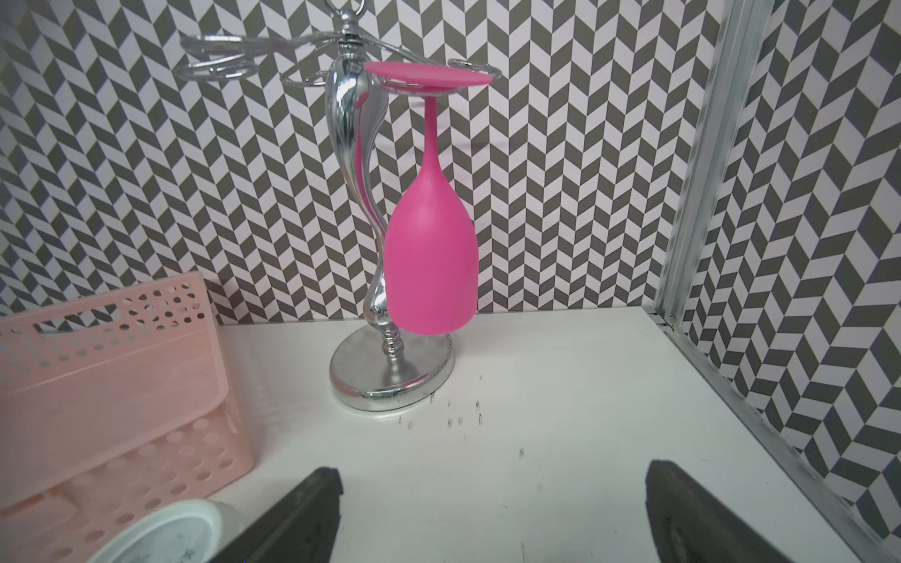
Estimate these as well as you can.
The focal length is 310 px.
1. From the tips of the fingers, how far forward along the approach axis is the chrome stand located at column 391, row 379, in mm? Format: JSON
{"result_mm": 199}
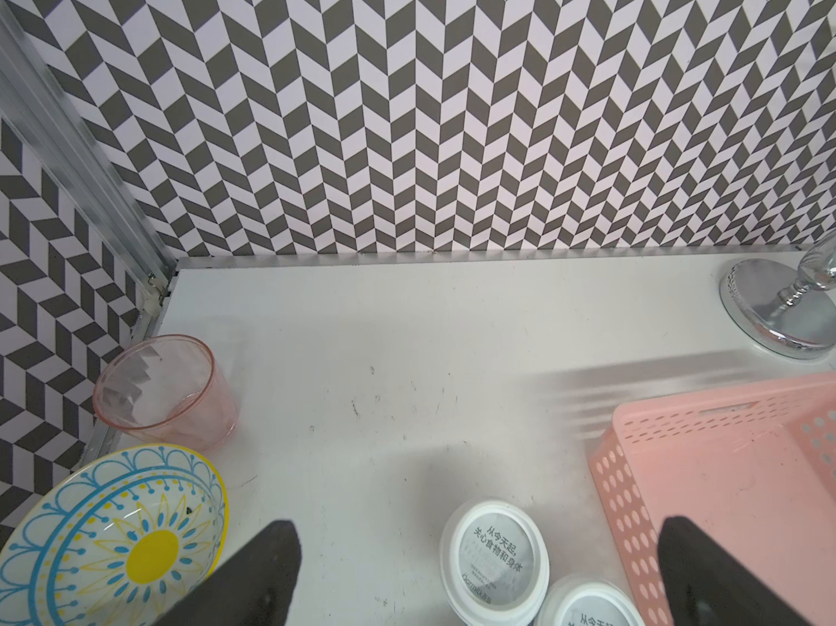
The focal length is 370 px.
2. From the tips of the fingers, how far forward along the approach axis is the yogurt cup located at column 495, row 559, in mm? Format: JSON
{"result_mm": 88}
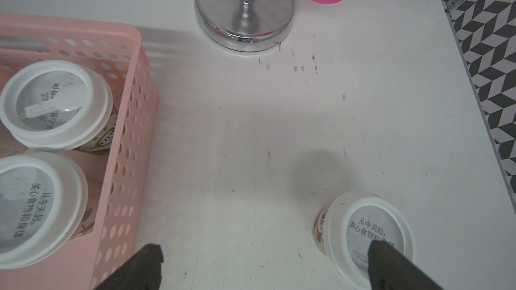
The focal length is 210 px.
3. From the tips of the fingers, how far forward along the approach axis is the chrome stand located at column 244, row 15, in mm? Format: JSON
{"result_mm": 274}
